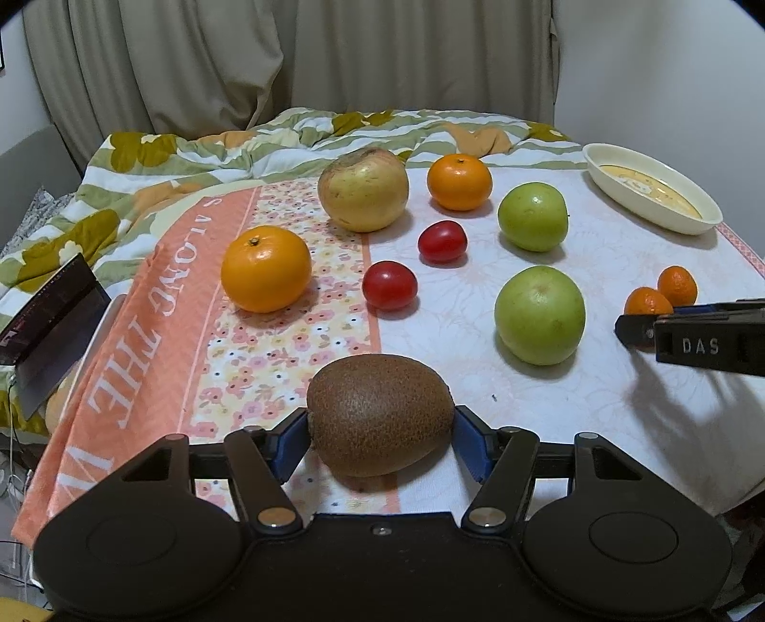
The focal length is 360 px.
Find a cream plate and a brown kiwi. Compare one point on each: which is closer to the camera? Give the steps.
Cream plate: at (636, 180), depth ≈ 35.6 cm
Brown kiwi: at (378, 411), depth ≈ 12.7 cm
Compare the depths: 12.7 < 35.6
Closer: brown kiwi
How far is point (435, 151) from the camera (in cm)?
75.0
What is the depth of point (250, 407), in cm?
17.8
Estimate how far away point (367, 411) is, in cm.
12.7
